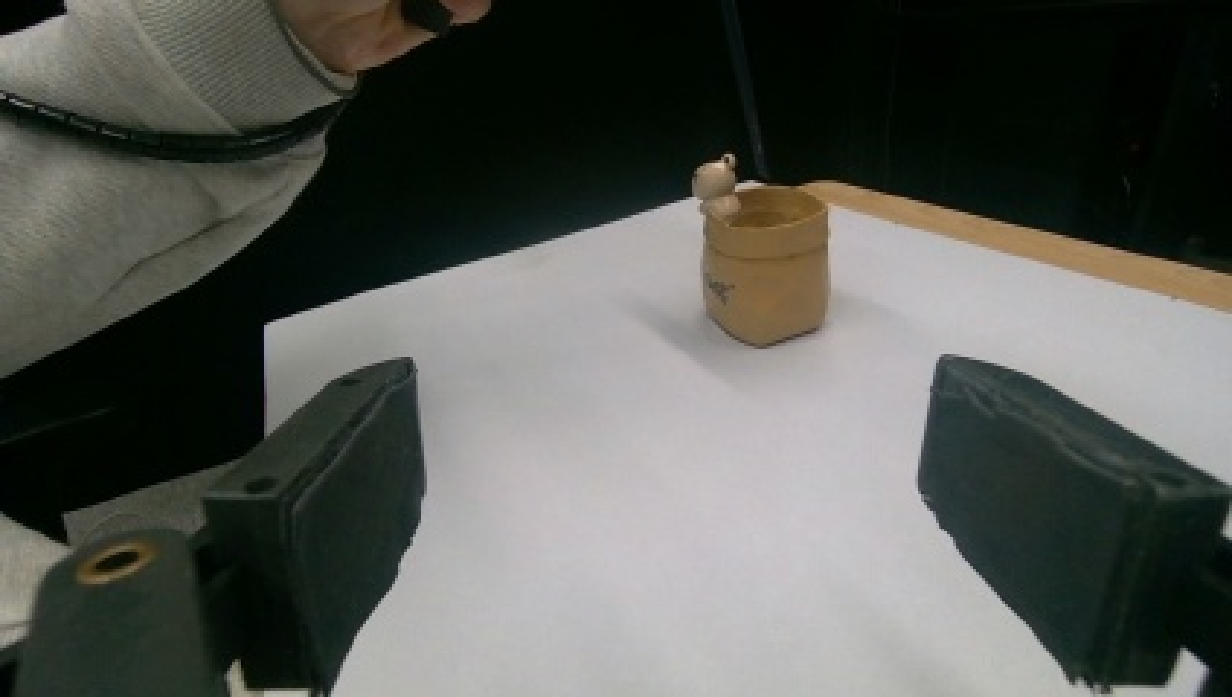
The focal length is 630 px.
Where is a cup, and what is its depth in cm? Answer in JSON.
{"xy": [768, 268], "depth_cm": 36.1}
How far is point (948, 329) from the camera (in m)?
0.375
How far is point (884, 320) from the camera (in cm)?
39.5
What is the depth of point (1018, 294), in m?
0.399
